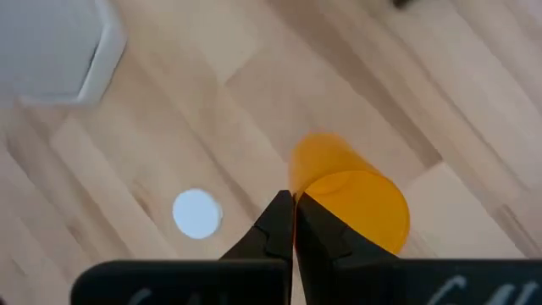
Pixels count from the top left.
Of the surface at (499, 74) and the open orange bottle near (351, 200), the shallower in depth is the open orange bottle near (351, 200).
The depth of the surface at (165, 134) is 24.6 cm.
Measured from the camera, the surface at (309, 121) is 21.6 cm away.
The nearer to the camera, of the surface at (58, 196) and the surface at (278, 98), is the surface at (278, 98).
The camera depth at the surface at (266, 252) is 6.1 cm.
Relative to the camera, the surface at (414, 94) sits at a depth of 19.7 cm.
